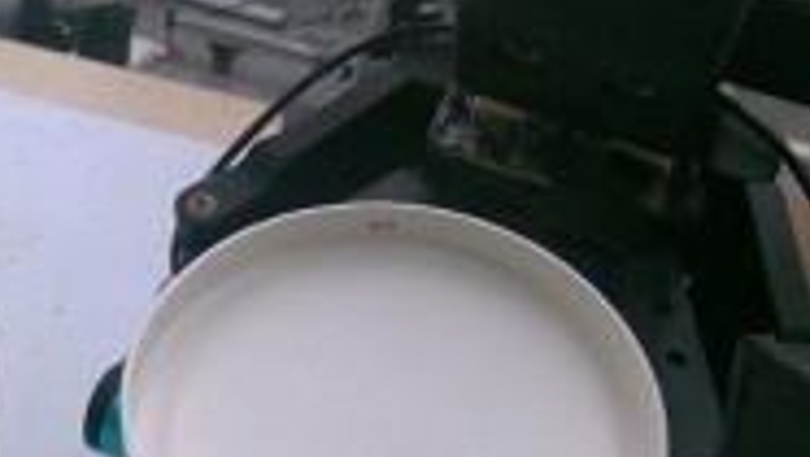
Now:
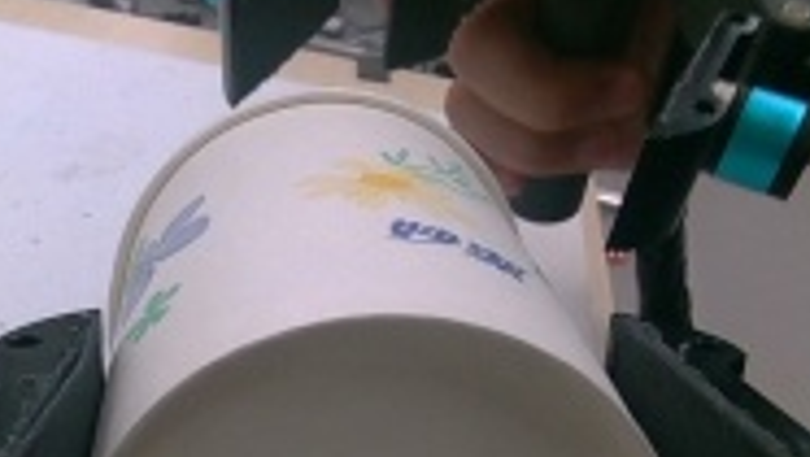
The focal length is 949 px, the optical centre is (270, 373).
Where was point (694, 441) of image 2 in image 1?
on the gripper
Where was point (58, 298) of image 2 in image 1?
out of view
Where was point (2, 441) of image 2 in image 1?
on the gripper
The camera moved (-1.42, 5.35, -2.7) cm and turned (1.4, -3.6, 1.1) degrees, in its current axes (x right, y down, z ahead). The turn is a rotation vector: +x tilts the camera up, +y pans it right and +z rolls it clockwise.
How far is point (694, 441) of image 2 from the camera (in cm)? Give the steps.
Same point in image 1: it moves with the camera, so can't triangulate
Depth ≈ 8.0 cm
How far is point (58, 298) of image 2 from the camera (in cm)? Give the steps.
Same point in image 1: out of view, so can't triangulate
Depth ≈ 31.6 cm
